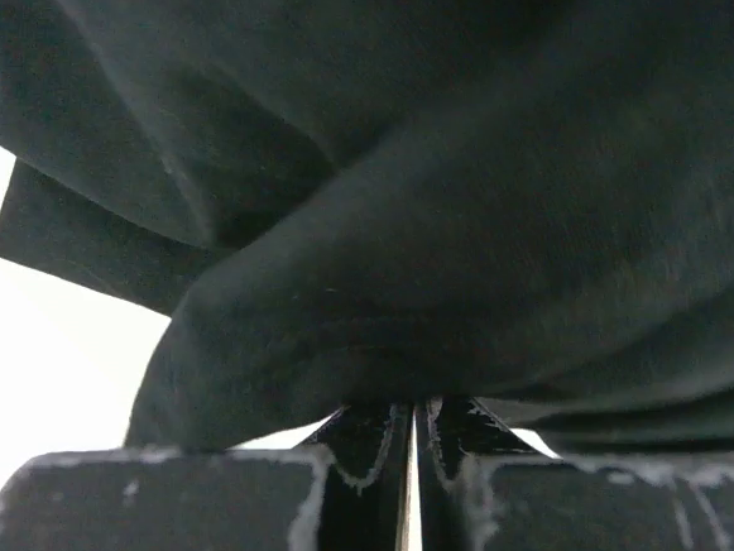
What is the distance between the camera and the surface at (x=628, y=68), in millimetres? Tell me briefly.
91 mm from the camera.
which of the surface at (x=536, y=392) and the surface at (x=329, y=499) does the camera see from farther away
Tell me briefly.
The surface at (x=536, y=392) lies farther out.
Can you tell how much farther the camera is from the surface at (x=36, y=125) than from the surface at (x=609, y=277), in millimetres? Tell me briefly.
That's about 34 mm.
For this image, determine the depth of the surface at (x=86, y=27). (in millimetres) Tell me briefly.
I'd estimate 120 mm.
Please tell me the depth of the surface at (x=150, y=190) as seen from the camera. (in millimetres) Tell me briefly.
That's 137 mm.
